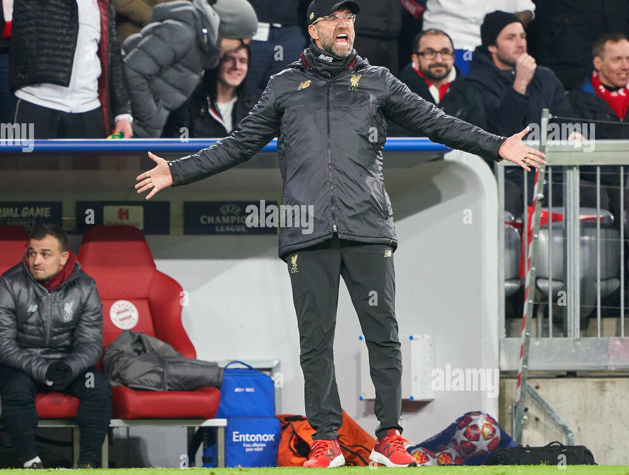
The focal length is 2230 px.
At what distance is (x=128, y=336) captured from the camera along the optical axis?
1276 cm

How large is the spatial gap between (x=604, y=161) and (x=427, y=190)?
1.09 metres

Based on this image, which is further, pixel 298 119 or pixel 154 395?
pixel 154 395

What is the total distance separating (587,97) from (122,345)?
4.24 meters

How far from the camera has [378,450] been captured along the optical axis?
8.50 meters

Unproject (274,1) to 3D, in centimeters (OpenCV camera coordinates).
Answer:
(-27, -157, 1486)

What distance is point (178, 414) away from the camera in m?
12.1

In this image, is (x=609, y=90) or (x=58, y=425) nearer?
(x=58, y=425)

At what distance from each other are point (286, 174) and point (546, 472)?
1747mm

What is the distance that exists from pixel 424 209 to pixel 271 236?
1.31m

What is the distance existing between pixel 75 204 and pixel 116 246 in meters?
0.68

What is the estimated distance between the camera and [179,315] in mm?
13753

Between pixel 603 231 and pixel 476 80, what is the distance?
6.52 ft

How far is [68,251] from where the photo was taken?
41.5 feet

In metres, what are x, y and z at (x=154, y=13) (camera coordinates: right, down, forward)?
(-1.03, -1.44, 14.38)

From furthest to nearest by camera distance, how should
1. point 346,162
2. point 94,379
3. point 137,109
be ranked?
1. point 137,109
2. point 94,379
3. point 346,162

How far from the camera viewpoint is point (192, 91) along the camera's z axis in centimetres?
1439

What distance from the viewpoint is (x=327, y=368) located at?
8516mm

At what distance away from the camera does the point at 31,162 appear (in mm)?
12642

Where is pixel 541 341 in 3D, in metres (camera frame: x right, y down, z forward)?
(1.35, 0.62, 13.34)

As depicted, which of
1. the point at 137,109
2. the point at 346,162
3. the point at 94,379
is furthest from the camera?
the point at 137,109

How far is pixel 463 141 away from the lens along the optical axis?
27.7 feet

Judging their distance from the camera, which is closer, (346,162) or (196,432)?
(346,162)
